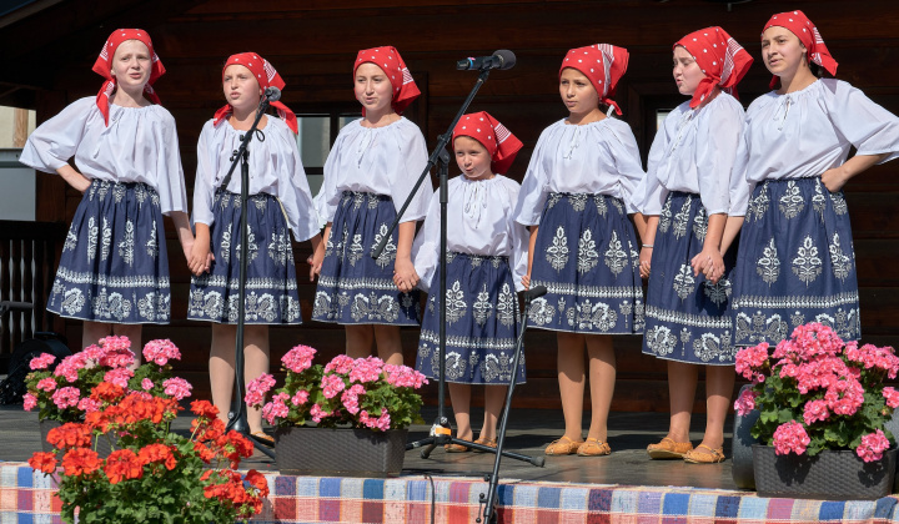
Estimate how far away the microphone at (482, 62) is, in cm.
1016.4
